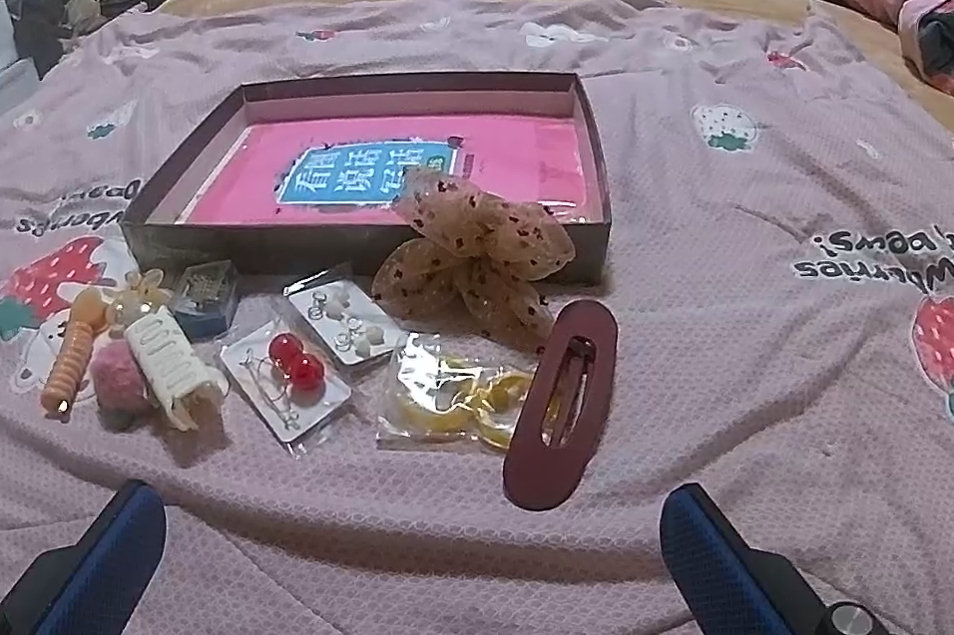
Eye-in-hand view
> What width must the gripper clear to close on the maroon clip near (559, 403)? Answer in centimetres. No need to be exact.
4 centimetres
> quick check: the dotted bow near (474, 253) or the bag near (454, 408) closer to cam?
the bag
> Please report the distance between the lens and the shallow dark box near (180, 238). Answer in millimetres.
359 millimetres
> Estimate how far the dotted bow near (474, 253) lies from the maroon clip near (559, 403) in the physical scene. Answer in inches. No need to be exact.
4 inches
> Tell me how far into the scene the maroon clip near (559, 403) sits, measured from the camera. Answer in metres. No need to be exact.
0.26 metres
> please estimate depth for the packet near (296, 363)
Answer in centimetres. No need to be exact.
28 centimetres
